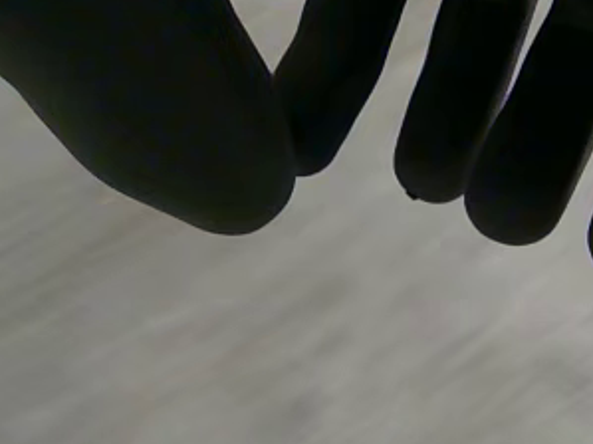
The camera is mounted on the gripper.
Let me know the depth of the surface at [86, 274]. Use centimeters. approximately 56.7 cm
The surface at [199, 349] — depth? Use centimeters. approximately 55.1 cm
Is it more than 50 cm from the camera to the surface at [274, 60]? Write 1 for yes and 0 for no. 1
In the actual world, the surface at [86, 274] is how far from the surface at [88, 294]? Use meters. approximately 0.014 m
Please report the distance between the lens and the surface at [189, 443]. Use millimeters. approximately 532 mm
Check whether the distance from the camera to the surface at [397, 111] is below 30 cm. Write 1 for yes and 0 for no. 0
